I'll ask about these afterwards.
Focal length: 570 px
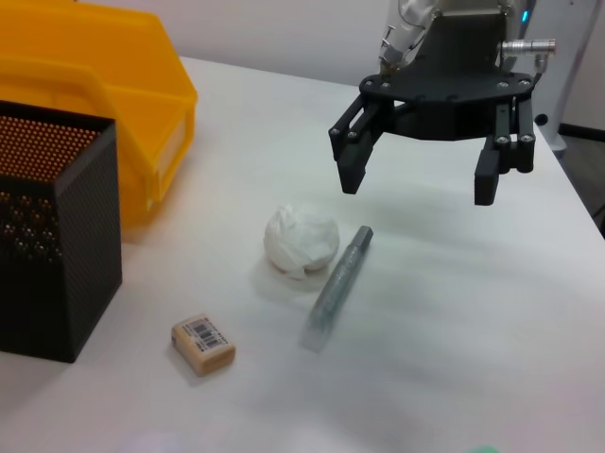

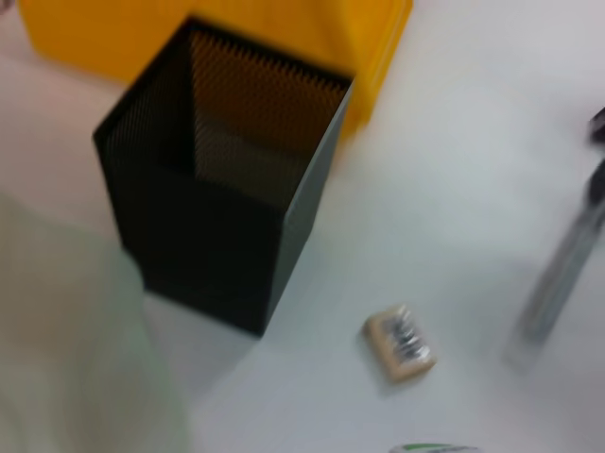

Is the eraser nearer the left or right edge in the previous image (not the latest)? left
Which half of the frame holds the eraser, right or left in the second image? right
